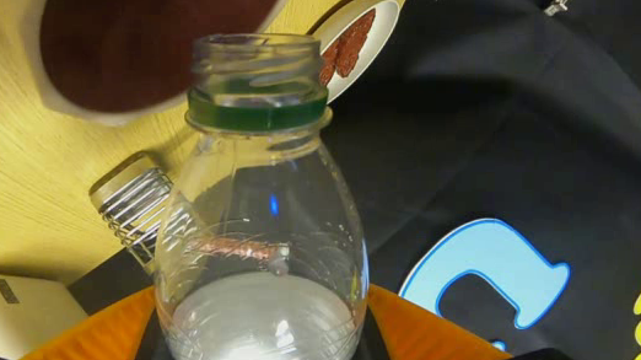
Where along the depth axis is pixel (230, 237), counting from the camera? 9.1 cm or so.
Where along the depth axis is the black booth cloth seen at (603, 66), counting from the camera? 81.2 cm or so.
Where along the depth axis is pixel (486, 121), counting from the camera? 75.1 cm or so.
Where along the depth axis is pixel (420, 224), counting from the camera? 65.9 cm or so.
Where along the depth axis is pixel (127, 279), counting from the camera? 56.0 cm or so.
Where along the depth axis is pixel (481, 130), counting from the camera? 74.2 cm or so.
